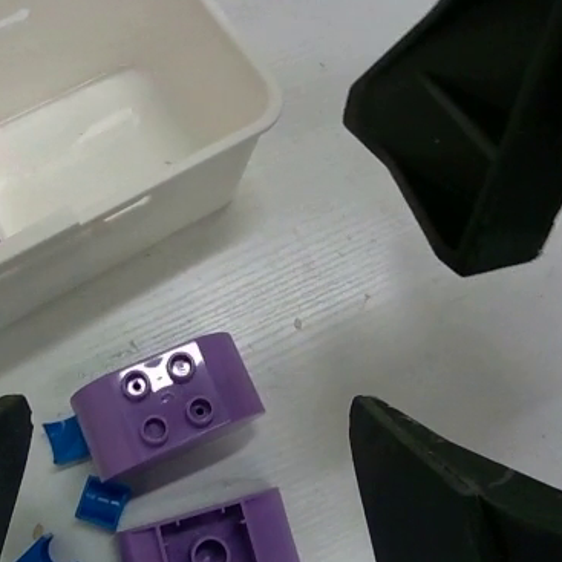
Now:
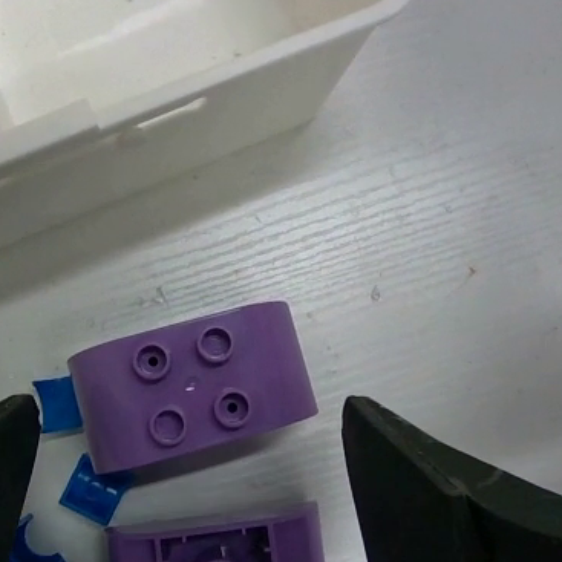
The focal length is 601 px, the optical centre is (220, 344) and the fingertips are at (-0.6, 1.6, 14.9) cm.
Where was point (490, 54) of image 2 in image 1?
[351, 140]
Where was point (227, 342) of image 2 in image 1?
[189, 363]
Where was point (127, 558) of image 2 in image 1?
[136, 546]
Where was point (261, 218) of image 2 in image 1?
[202, 278]
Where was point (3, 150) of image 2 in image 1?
[11, 249]
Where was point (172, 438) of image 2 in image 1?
[158, 438]
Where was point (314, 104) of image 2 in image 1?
[229, 191]
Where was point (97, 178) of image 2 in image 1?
[78, 262]
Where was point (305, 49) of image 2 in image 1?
[215, 155]
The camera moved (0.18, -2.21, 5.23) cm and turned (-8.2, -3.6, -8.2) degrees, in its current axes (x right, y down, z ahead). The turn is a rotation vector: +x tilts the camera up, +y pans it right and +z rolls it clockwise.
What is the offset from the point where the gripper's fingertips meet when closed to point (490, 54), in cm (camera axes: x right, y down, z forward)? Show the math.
Same point in image 1: (351, 140)
Lens distortion: small
Corrected for the turn = (351, 140) rotated by (8.2, 3.6, 8.2) degrees = (437, 60)
Disparity in x = 437 - 490 = -53 px
Pixels from centre = 437 - 220 = 217 px
Depth = (focal length · move right - pixels from centre · move ahead) / disparity = (601 · 0.18 - 217 · 5.23) / (-53) = (108.18 - 1134.91) / (-53) = -1026.73 / (-53) = 19.4 cm
Right of the camera ≈ 8.8 cm
Down from the camera ≈ -9.5 cm
From the fingertips = (right, down, depth) - fingertips = (8.8, -9.5, 19.4) - (-0.6, 1.6, 14.9) = (9.4, -11.1, 4.5) cm
Between the fingers? no
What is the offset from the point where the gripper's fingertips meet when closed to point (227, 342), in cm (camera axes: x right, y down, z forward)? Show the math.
Same point in image 1: (189, 363)
Lens distortion: small
Corrected for the turn = (189, 363) rotated by (8.2, 3.6, 8.2) degrees = (230, 275)
Disparity in y = 275 - 342 = -67 px
Pixels from centre = 275 - 344 = -69 px
Depth = (focal length · move down - pixels from centre · move ahead) / disparity = (601 · (-2.21) - (-69) · 5.23) / (-67) = (-1328.21 - (-360.87)) / (-67) = -967.34 / (-67) = 14.4 cm
Right of the camera = (x - centre x) · depth / focal length = (227 - 220) · 14.4 / 601 = 0.2 cm
Down from the camera = (y - centre y) · depth / focal length = (342 - 344) · 14.4 / 601 = 0.0 cm
From the fingertips = (right, down, depth) - fingertips = (0.2, 0.0, 14.4) - (-0.6, 1.6, 14.9) = (0.8, -1.6, -0.5) cm
Between the fingers? maybe
